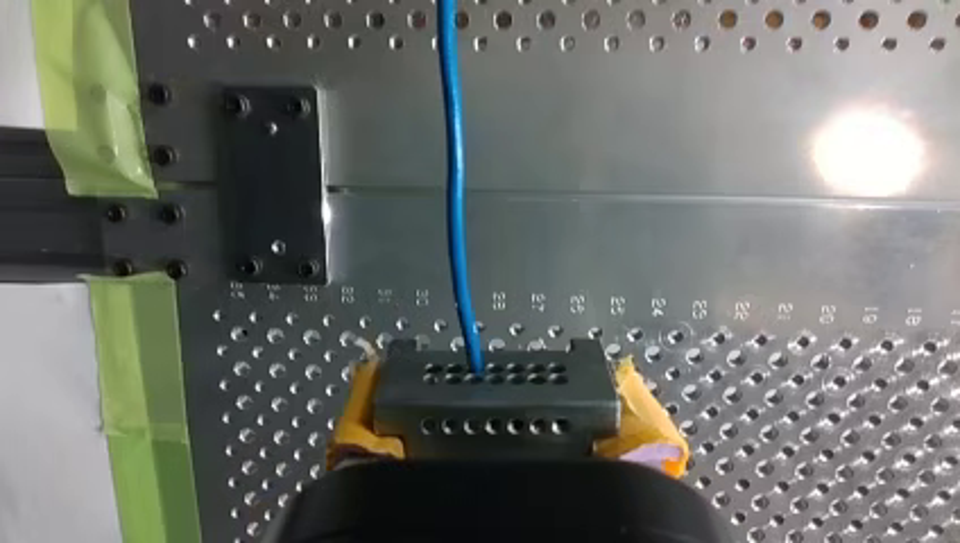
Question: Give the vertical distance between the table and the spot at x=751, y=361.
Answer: 0.0 inches

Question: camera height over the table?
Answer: 13.2 inches

